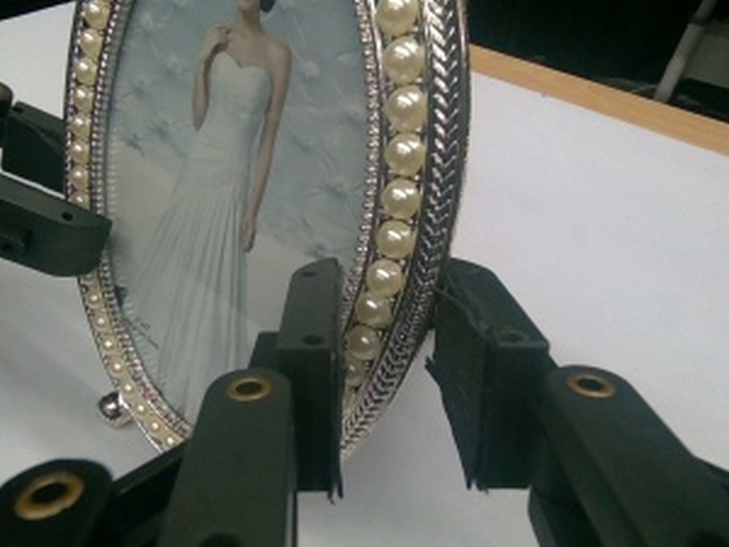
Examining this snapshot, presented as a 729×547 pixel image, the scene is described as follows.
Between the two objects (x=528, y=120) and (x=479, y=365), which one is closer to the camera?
(x=479, y=365)

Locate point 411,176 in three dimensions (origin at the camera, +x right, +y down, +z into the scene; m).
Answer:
(0.008, -0.016, 0.089)

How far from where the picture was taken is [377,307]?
0.309ft

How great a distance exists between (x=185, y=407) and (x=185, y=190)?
6.4 cm

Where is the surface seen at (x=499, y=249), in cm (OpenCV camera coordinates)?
(6.7, -1.2, 26.6)

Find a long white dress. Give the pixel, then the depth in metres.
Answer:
[219,207], 0.136 metres

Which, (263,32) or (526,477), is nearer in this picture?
(526,477)

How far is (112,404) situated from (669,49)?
1711 millimetres

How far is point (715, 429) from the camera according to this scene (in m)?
0.202

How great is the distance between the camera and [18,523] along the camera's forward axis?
1.91 inches

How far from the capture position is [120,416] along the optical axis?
0.593 feet

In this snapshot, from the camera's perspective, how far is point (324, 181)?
110 millimetres

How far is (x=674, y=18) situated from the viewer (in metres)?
1.415

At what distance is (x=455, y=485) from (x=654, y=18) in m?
1.646

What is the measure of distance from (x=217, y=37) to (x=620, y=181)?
0.268 meters

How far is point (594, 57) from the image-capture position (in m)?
1.557

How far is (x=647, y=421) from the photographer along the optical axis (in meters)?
0.063

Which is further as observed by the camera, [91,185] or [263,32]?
[91,185]
